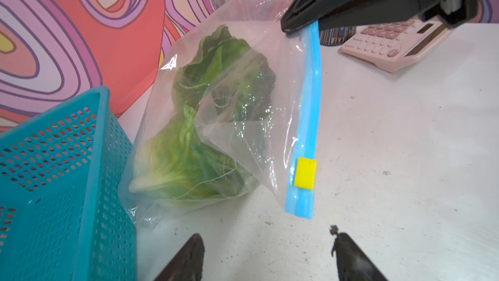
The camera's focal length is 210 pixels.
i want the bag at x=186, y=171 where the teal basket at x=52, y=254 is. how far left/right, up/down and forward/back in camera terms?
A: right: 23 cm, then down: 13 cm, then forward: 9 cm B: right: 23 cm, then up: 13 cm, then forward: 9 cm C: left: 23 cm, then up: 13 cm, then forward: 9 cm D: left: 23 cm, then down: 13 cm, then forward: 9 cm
D
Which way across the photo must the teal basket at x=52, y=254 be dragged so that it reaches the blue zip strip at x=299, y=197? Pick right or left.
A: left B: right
B
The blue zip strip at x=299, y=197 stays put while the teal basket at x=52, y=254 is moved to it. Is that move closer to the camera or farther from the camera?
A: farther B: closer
B
